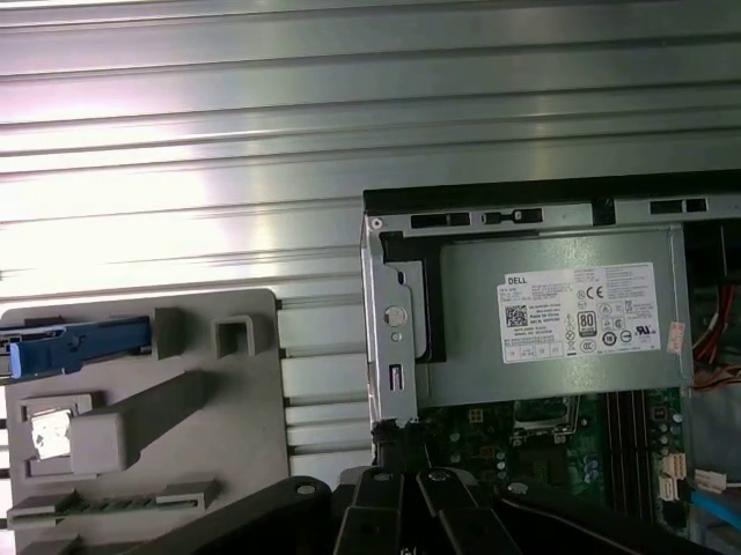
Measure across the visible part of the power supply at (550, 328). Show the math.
Real size ≈ 7.8 cm
Edges: (542, 232), (556, 394)
Apparent size = √((556 - 542)² + (394 - 232)²) = 163 px
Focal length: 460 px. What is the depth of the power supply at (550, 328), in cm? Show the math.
Depth = focal length × real size / apparent size = 460 × 7.8 / 163 = 22.0 cm
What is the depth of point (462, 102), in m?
0.374
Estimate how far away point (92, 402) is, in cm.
34.9
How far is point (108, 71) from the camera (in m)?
0.369
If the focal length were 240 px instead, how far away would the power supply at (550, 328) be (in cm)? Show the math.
Depth = focal length × real size / apparent size = 240 × 7.8 / 163 = 11.5 cm
